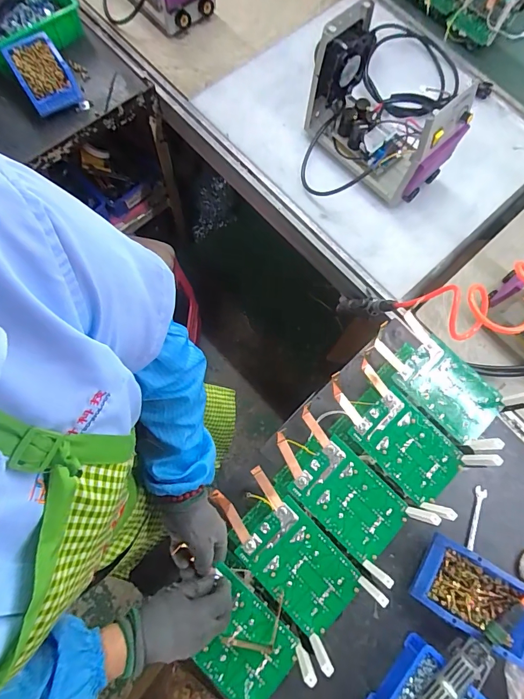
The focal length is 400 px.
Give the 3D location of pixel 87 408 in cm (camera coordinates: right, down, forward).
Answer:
(-11.9, 4.1, 27.3)

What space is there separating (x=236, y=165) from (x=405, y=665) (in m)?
1.03

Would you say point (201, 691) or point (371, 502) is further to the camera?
point (201, 691)

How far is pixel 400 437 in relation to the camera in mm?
629

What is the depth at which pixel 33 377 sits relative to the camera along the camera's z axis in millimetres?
231

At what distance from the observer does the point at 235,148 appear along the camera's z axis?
3.052 feet

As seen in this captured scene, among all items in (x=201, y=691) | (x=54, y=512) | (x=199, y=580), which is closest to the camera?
(x=54, y=512)

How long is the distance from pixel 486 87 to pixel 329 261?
62.3 cm

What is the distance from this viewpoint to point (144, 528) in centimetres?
55.3

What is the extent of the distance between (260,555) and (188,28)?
1.21 meters

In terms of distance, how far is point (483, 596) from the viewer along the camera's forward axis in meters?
0.65

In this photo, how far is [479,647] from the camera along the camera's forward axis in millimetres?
582

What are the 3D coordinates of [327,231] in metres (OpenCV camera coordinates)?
(0.147, -0.264, 0.885)

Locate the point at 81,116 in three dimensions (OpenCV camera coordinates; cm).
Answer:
(-41.6, -53.7, 92.2)

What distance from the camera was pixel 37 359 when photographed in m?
0.23

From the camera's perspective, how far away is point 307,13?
1098 millimetres

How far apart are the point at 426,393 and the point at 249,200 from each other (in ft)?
2.01

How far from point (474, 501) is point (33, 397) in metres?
0.76

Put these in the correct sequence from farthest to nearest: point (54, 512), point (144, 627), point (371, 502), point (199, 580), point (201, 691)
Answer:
point (201, 691) → point (371, 502) → point (199, 580) → point (144, 627) → point (54, 512)

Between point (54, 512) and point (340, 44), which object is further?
point (340, 44)

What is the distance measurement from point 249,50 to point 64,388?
1.09 m

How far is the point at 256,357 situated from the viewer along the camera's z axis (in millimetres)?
1501
